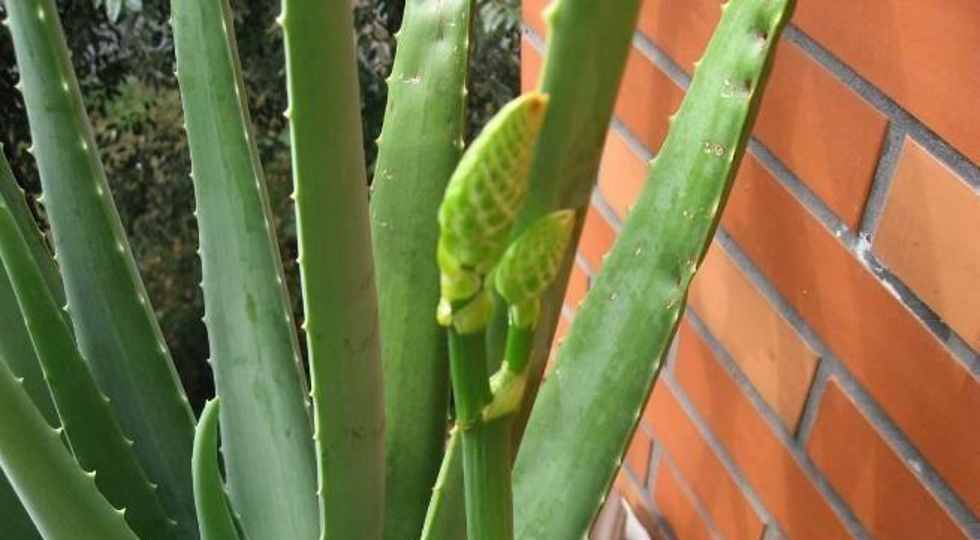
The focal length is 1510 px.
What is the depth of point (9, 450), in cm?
84.3
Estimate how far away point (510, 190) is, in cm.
53.0
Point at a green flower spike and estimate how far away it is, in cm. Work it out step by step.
Location: (485, 210)
Edge pixels: (449, 323), (521, 96)
Apparent size = sqrt((521 - 449)^2 + (323 - 96)^2) = 238 px
Actual size ≈ 8.4 cm
Depth = focal length * actual size / apparent size = 1510 * 8.4 / 238 = 53.3 cm
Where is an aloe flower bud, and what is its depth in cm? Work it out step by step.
Location: (533, 265)
Edge pixels: (512, 322), (563, 210)
Apparent size = sqrt((563 - 512)^2 + (322 - 210)^2) = 123 px
Actual size ≈ 4.6 cm
Depth = focal length * actual size / apparent size = 1510 * 4.6 / 123 = 56.5 cm
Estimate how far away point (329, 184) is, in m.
0.734
